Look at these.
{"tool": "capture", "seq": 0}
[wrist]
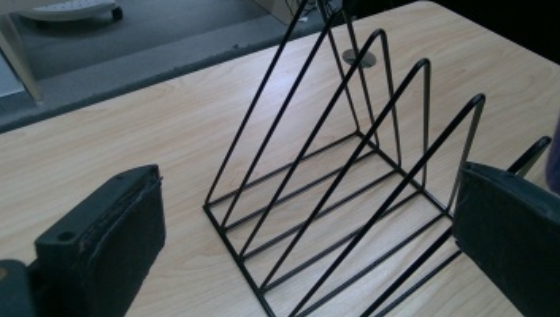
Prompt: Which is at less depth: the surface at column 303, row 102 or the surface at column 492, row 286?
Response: the surface at column 492, row 286

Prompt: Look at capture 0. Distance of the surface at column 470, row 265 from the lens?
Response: ~292 millimetres

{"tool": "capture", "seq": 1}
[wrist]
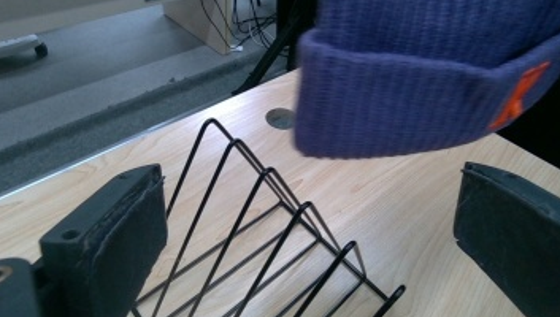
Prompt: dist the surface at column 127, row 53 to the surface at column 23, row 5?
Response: ~598 millimetres

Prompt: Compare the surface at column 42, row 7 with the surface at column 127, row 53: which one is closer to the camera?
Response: the surface at column 42, row 7

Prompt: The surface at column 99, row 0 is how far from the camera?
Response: ~1155 millimetres

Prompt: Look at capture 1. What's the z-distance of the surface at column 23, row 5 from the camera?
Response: ~1010 millimetres

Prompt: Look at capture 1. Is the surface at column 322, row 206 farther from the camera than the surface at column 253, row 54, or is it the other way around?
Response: the surface at column 253, row 54

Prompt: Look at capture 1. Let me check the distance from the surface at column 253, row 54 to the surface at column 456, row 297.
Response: ~1550 millimetres

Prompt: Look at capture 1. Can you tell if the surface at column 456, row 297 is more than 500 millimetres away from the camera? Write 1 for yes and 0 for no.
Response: 0

